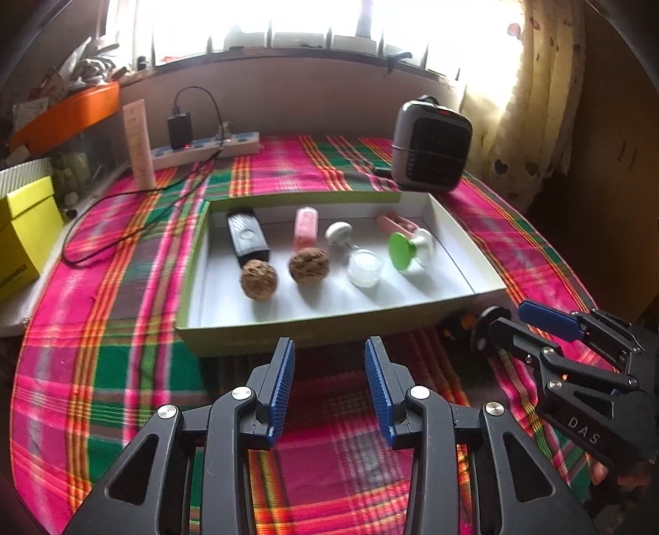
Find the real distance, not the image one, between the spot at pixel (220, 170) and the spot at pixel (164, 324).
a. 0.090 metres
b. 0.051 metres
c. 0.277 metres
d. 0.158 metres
c.
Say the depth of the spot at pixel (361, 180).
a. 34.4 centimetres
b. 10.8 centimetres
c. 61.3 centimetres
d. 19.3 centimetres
a.
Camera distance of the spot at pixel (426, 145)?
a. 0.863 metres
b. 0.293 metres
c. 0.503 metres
b.
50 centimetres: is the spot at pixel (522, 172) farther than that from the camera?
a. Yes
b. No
a.
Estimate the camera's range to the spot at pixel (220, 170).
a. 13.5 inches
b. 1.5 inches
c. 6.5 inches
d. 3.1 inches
a.
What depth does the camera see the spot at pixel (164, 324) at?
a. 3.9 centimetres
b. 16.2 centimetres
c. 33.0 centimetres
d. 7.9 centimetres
b.
